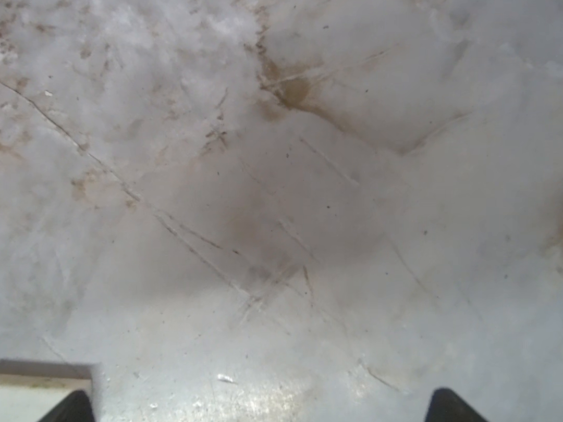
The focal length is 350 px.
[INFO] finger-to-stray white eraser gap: 11.4cm
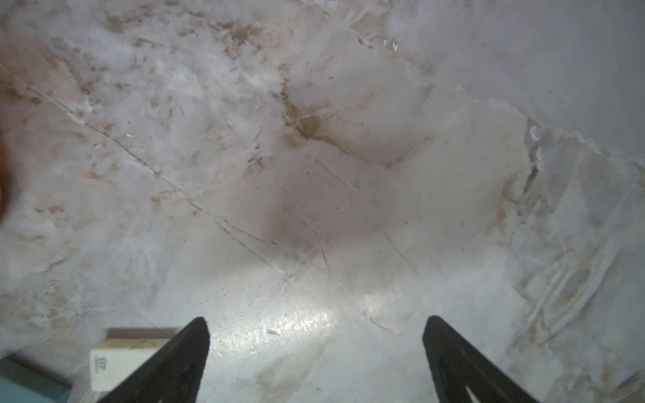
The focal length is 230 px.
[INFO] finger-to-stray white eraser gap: 12.2cm
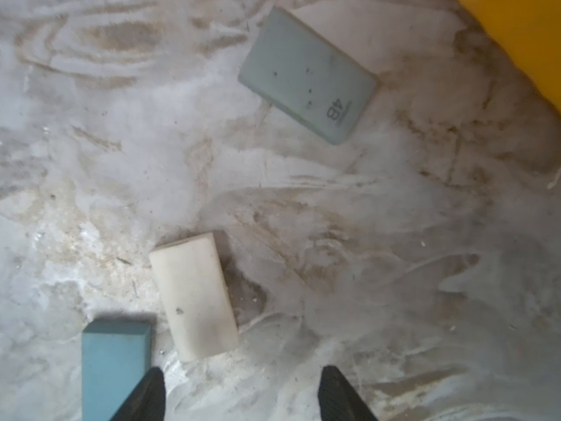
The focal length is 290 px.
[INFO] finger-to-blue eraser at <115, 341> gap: 5.4cm
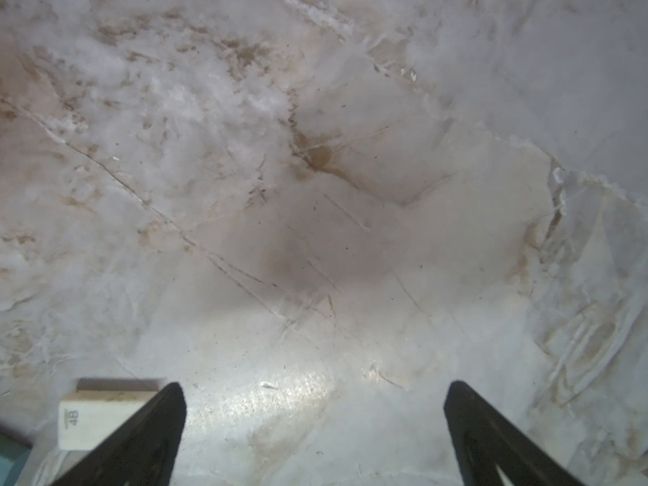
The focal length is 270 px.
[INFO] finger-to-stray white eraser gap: 12.1cm
